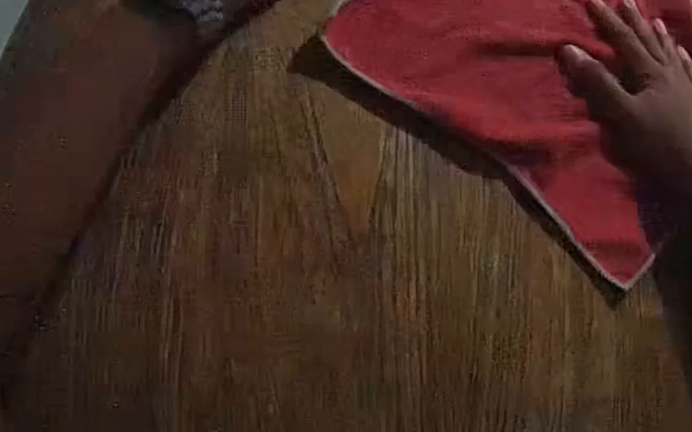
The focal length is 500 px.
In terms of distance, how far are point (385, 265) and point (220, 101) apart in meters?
0.14

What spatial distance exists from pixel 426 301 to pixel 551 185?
0.12 m

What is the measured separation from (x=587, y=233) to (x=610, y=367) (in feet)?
0.30

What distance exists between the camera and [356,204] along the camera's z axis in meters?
0.29

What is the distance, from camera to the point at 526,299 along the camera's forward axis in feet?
0.94

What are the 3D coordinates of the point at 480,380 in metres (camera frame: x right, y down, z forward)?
(0.076, 0.094, 0.266)

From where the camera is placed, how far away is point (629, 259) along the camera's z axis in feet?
0.98

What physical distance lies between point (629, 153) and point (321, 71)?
0.22m

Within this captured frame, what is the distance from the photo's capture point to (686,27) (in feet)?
1.20

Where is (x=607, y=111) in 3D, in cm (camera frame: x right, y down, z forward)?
(18.6, -8.4, 32.5)

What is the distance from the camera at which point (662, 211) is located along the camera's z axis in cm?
30.7

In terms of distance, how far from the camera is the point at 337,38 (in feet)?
1.06

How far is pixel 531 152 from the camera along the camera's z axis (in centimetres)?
31.4

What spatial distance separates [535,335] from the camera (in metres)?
0.28

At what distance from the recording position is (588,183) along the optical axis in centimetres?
31.2

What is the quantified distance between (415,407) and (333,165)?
0.479 feet

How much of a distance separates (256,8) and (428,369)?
10.31 inches

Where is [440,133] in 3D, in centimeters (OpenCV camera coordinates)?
(5.8, -5.3, 31.1)
